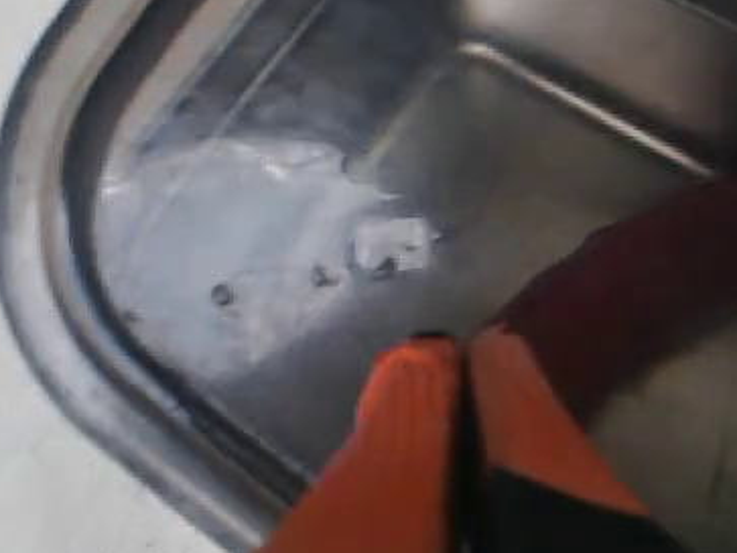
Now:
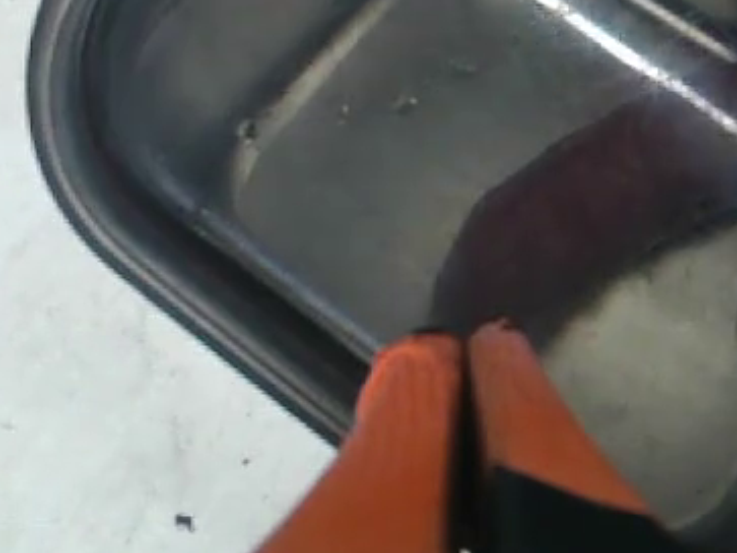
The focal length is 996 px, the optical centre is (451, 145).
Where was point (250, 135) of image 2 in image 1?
moved
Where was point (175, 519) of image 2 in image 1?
hidden
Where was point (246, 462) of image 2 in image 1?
hidden
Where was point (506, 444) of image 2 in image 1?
on the gripper
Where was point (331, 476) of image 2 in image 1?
on the gripper
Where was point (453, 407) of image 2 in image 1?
on the gripper
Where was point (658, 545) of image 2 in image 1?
on the gripper
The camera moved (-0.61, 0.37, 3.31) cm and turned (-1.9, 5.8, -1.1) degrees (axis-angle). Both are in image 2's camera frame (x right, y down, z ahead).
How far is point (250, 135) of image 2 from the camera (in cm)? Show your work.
Match in image 1: it moved, so can't triangulate
Depth ~ 21.0 cm
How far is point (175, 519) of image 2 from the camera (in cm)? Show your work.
Match in image 1: hidden, so can't triangulate
Depth ~ 18.3 cm
